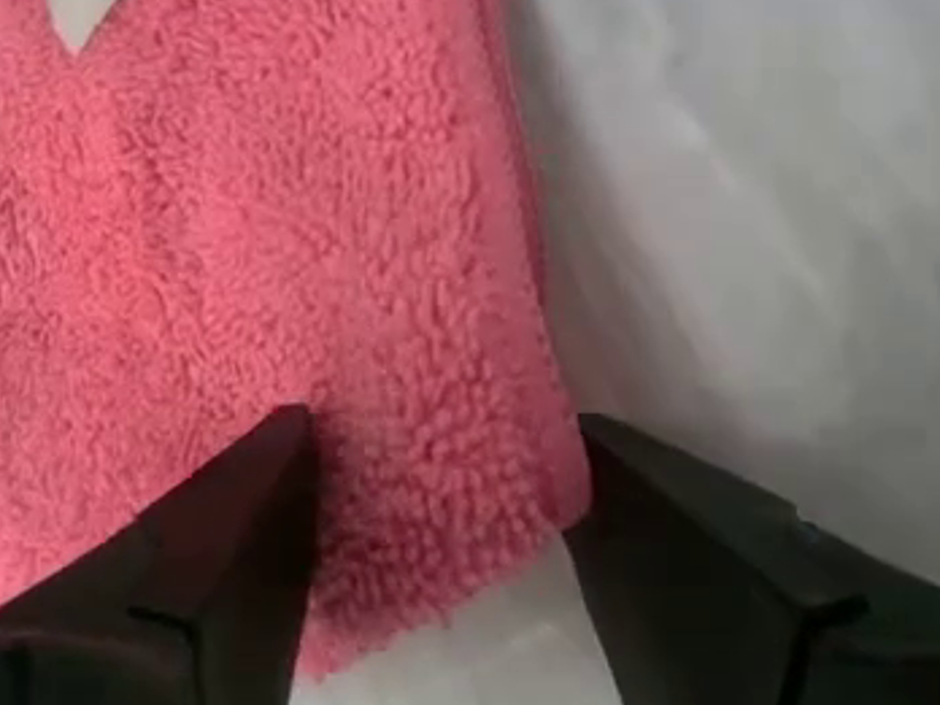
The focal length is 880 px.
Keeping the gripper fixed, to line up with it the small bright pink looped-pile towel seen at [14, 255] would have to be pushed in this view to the right.
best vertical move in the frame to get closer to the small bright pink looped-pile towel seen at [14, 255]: up
